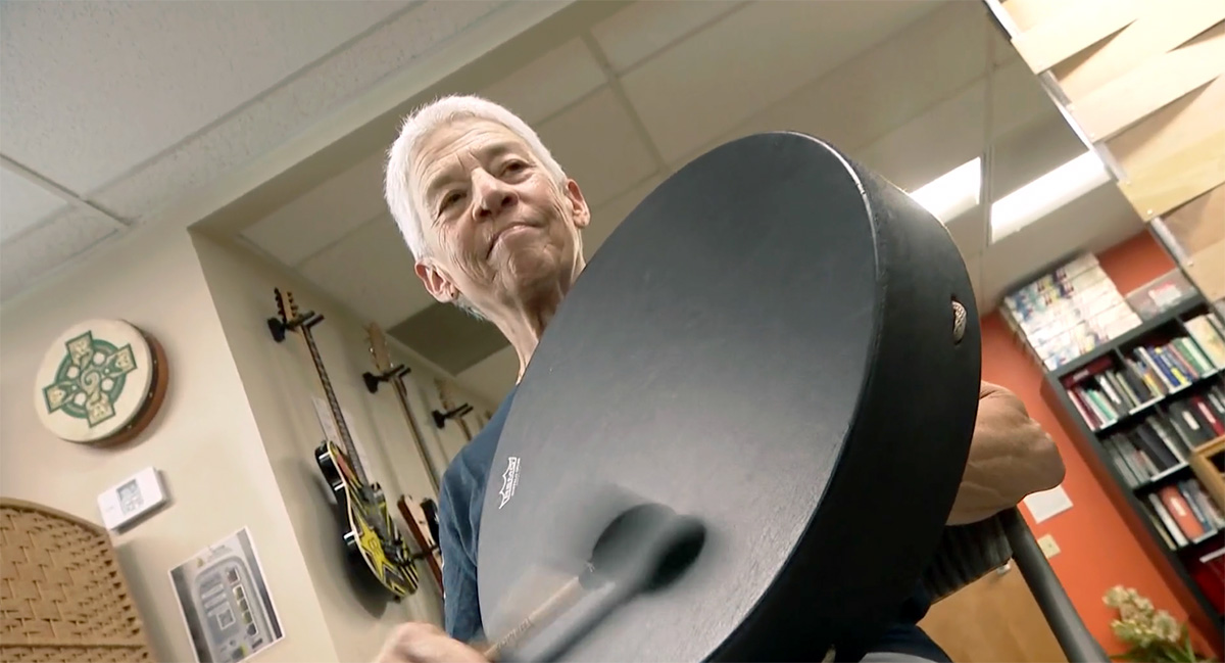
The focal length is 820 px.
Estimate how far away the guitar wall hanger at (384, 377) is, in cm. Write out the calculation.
Edges: (368, 391), (408, 366)
Physical size ≈ 14.7 cm
Apparent size = √((408 - 368)² + (391 - 366)²) = 47 px
Depth = focal length × physical size / apparent size = 820 × 14.7 / 47 = 256.5 cm
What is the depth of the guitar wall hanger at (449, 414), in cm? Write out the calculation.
Edges: (432, 418), (473, 409)
Physical size ≈ 14.8 cm
Apparent size = √((473 - 432)² + (418 - 409)²) = 42 px
Depth = focal length × physical size / apparent size = 820 × 14.8 / 42 = 289.0 cm
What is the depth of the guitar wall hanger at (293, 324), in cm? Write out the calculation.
Edges: (273, 339), (323, 315)
Physical size ≈ 14.4 cm
Apparent size = √((323 - 273)² + (339 - 315)²) = 55 px
Depth = focal length × physical size / apparent size = 820 × 14.4 / 55 = 214.7 cm
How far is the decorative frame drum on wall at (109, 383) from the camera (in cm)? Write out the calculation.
Edges: (35, 383), (167, 383)
Physical size ≈ 30.6 cm
Apparent size = 167 - 35 = 132 px
Depth = focal length × physical size / apparent size = 820 × 30.6 / 132 = 190.1 cm
